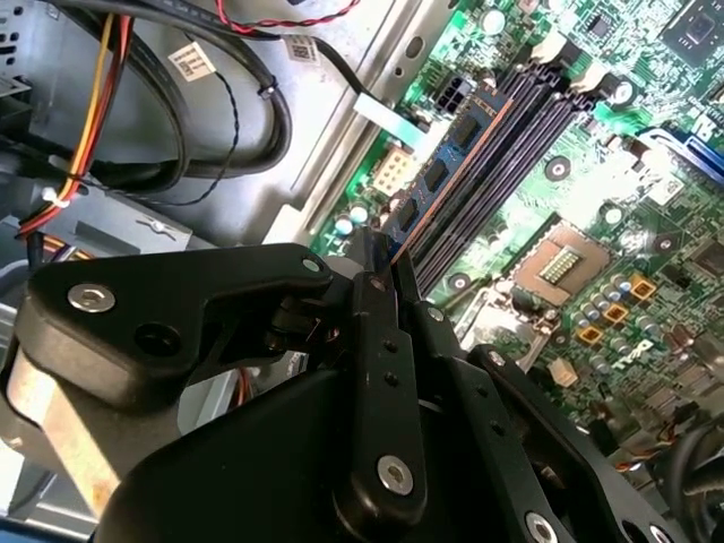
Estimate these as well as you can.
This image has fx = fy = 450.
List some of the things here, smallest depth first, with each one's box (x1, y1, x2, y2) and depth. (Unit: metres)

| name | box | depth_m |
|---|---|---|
| yellow wire | [59, 14, 114, 200] | 0.150 |
| black cable | [26, 231, 44, 273] | 0.181 |
| black RAM slot | [411, 66, 560, 264] | 0.186 |
| black RAM slot | [417, 94, 595, 294] | 0.195 |
| black cable | [53, 0, 292, 188] | 0.215 |
| black cable | [657, 421, 721, 543] | 0.230 |
| green computer motherboard | [312, 0, 724, 441] | 0.236 |

